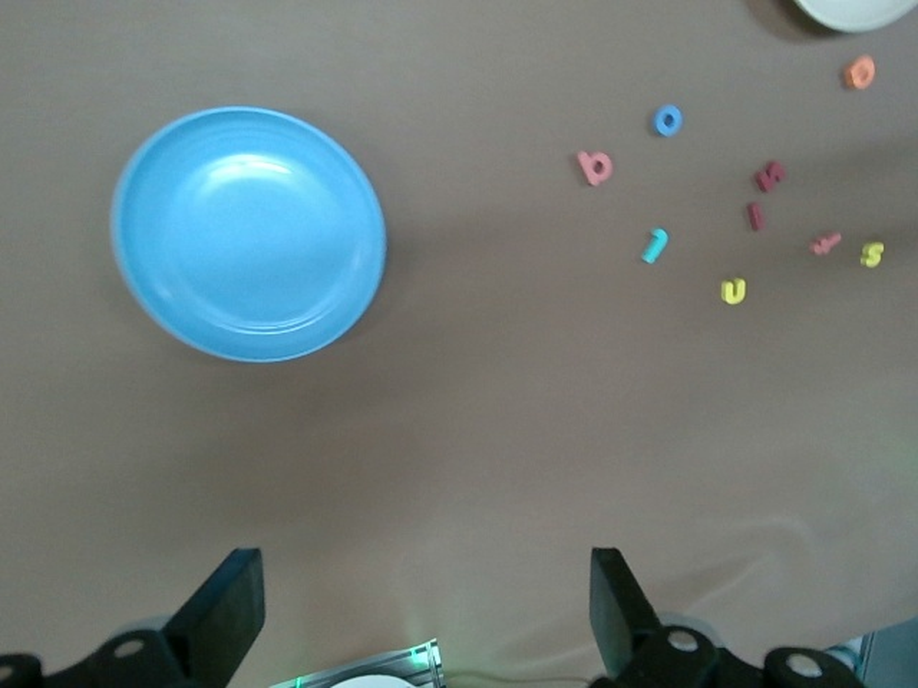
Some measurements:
Width across the blue plate located at x=250, y=232, please.
Answer: ~200 millimeters.
How much distance separates the camera from the blue plate located at x=250, y=232?
Answer: ~446 millimeters.
